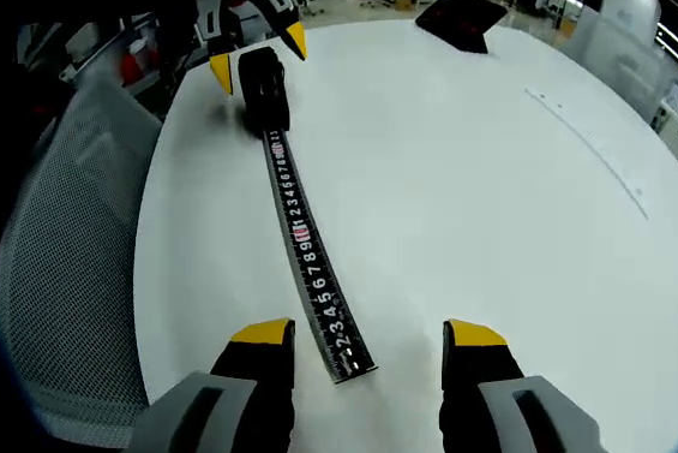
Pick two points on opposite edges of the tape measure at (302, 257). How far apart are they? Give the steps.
Real size ~ 2.6 cm
Endpoints: (290, 262), (324, 249)
Apparent size = sqrt((324 - 290)**2 + (262 - 249)**2) = 36 px
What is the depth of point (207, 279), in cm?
15.9
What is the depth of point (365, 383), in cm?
12.3
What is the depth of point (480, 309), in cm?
14.9
